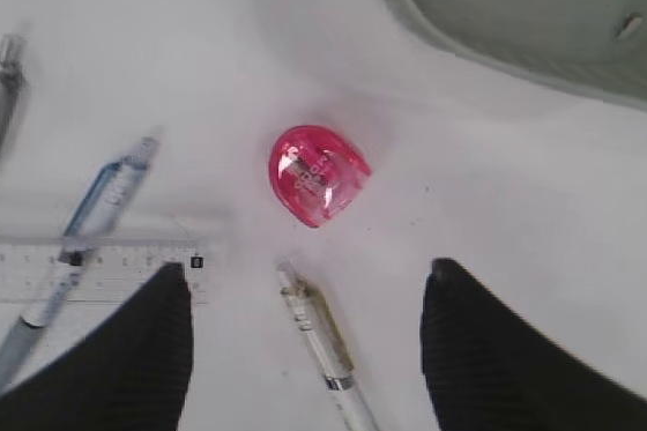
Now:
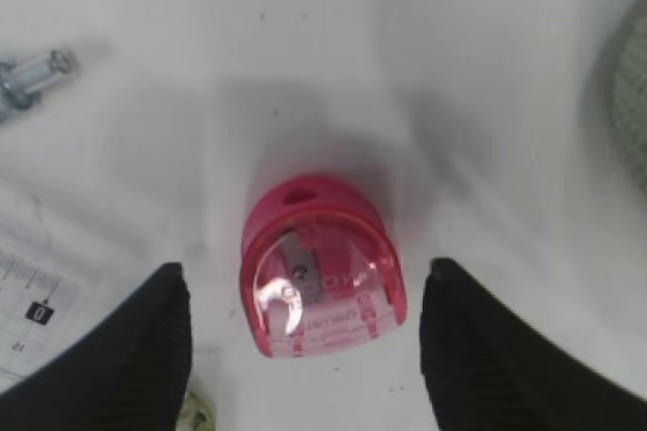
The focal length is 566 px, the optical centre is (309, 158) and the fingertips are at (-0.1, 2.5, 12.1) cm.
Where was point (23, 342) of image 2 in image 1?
[196, 282]
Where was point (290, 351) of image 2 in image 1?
[324, 219]
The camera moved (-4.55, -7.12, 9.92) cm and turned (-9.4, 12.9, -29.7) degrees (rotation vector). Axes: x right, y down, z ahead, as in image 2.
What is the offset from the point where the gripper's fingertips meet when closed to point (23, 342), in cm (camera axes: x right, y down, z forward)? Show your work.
In image 1: (196, 282)
Lens distortion: small
With the camera's turn undone = (196, 282) rotated by (9.4, -12.9, 29.7) degrees = (36, 87)
Disparity in y = 87 − 342 = -255 px
Pixels from centre = 87 − 158 = -71 px
Depth = (focal length × move down − pixels from centre × move ahead) ÷ disparity = (566 × (-7.12) − (-71) × 9.92) ÷ (-255) = (-4029.92 − (-704.32)) ÷ (-255) = -3325.6 ÷ (-255) = 13.0 cm
Right of the camera = (x − centre x) × depth ÷ focal length = (23 − 309) × 13.0 ÷ 566 = -6.6 cm
Down from the camera = (y − centre y) × depth ÷ focal length = (342 − 158) × 13.0 ÷ 566 = 4.2 cm
From the fingertips = (right, down, depth) − fingertips = (-6.6, 4.2, 13.0) − (-0.1, 2.5, 12.1) = (-6.5, 1.7, 0.9) cm
Would the fingertips close on that exact spot? no
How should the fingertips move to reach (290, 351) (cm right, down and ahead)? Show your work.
In image 1: (324, 219)
Lens distortion: small
With the camera's turn undone = (324, 219) rotated by (9.4, -12.9, 29.7) degrees = (192, 96)
Disparity in y = 96 − 351 = -255 px
Pixels from centre = 96 − 158 = -62 px
Depth = (focal length × move down − pixels from centre × move ahead) ÷ disparity = (566 × (-7.12) − (-62) × 9.92) ÷ (-255) = (-4029.92 − (-615.04)) ÷ (-255) = -3414.88 ÷ (-255) = 13.4 cm
Right of the camera = (x − centre x) × depth ÷ focal length = (290 − 309) × 13.4 ÷ 566 = -0.4 cm
Down from the camera = (y − centre y) × depth ÷ focal length = (351 − 158) × 13.4 ÷ 566 = 4.6 cm
From the fingertips = (right, down, depth) − fingertips = (-0.4, 4.6, 13.4) − (-0.1, 2.5, 12.1) = (-0.3, 2.1, 1.3) cm
Would the fingertips close on that exact spot? no
